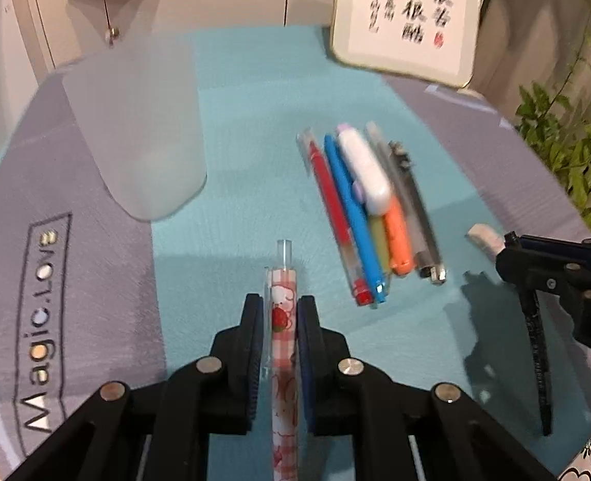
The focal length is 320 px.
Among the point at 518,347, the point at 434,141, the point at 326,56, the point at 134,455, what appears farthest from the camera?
the point at 326,56

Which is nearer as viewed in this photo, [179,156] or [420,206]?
[179,156]

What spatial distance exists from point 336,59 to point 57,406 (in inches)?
16.34

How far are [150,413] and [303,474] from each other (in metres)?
0.09

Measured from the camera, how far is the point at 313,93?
0.28 m

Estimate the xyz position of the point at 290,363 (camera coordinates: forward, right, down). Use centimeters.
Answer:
(10.9, -0.2, 4.5)

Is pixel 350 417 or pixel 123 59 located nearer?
pixel 350 417

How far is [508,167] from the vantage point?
0.26 meters

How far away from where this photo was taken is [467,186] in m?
0.23

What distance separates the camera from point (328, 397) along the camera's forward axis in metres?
0.07

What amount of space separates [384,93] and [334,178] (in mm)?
160

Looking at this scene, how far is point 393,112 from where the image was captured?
281 mm

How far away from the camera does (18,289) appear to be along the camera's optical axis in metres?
0.14

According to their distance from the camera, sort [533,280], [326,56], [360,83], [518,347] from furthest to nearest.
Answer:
[326,56] > [360,83] > [518,347] > [533,280]

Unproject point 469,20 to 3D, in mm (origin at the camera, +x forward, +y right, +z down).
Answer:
(283, 225, -274)

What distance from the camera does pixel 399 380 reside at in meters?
0.15

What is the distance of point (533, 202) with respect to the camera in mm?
236

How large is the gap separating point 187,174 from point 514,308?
231 mm

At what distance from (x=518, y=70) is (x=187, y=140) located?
34.29 inches

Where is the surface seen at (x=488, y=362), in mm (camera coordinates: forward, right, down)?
(153, 116, 74)

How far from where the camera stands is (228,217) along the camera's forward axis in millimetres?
194

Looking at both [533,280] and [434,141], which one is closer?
[533,280]

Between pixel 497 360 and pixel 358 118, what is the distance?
0.737 ft
